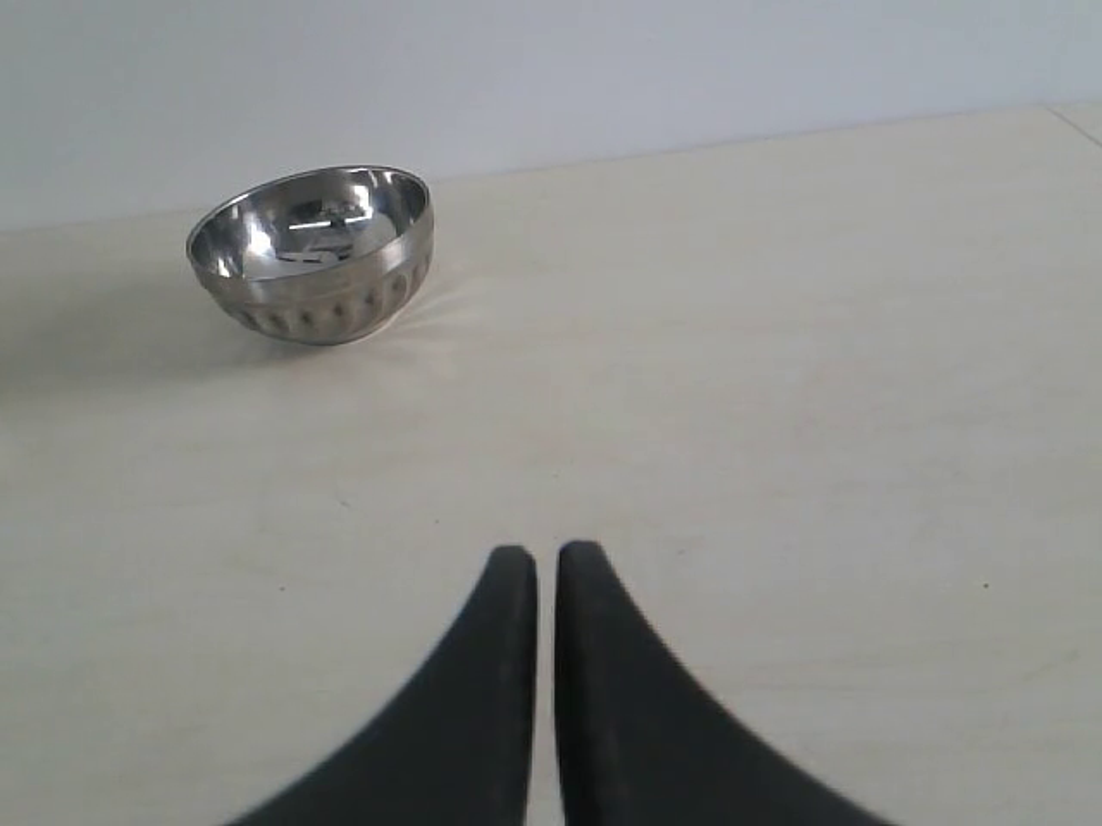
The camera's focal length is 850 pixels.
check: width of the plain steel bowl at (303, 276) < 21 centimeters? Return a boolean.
true
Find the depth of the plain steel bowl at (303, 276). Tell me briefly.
Measured from the camera, the plain steel bowl at (303, 276) is 422 millimeters away.
